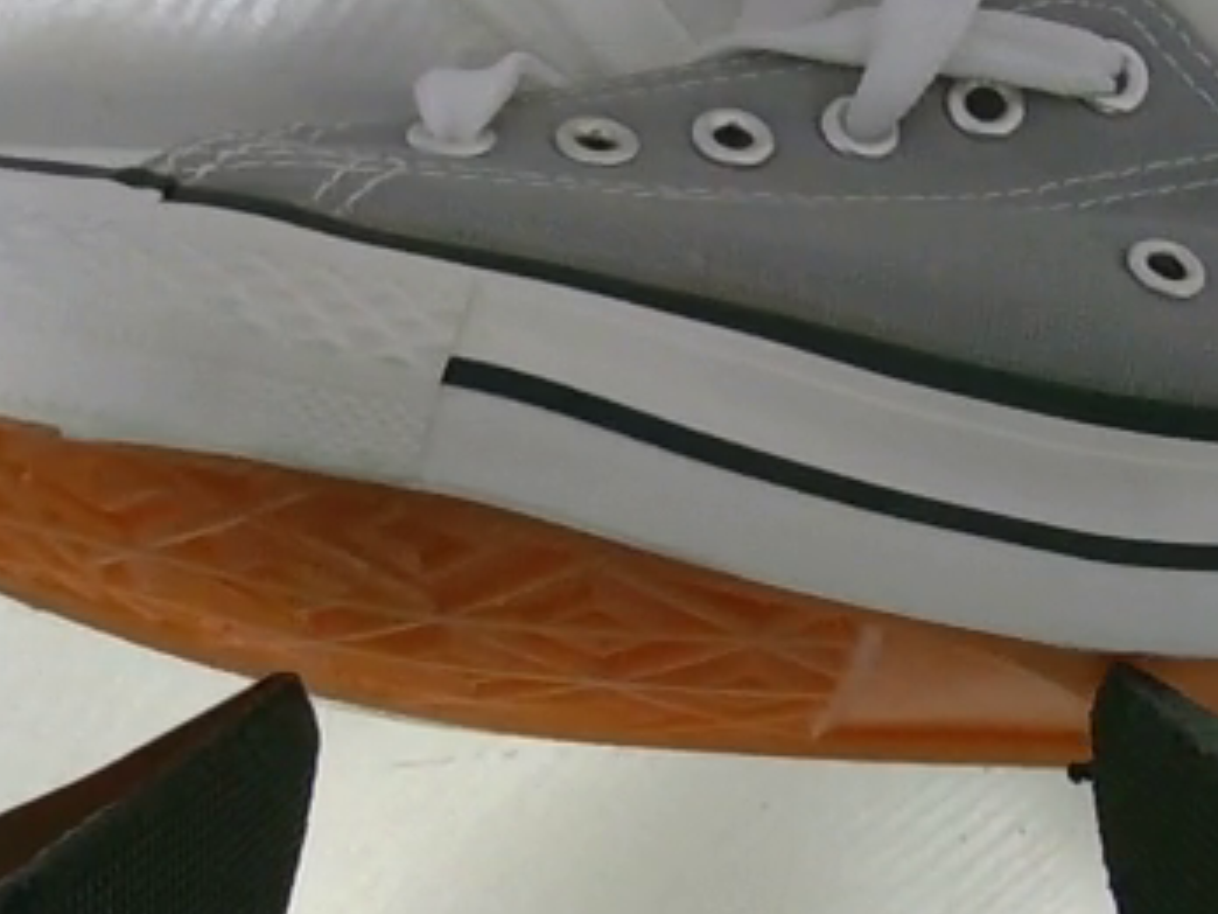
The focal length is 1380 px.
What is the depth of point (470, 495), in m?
0.125
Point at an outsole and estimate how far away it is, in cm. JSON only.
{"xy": [425, 607], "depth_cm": 13.4}
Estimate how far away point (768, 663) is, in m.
0.138
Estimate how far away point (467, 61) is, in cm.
16.9
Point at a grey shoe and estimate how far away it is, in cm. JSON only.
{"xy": [838, 442], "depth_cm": 12.9}
